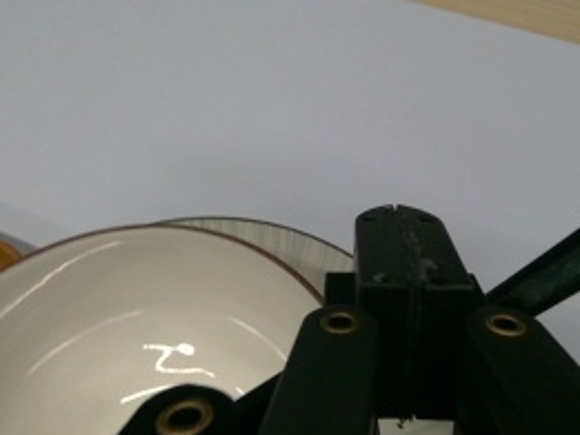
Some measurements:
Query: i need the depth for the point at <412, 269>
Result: 3.3 inches
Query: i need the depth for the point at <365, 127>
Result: 9.7 inches
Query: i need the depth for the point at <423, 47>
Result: 10.9 inches
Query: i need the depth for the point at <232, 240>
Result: 5.2 inches
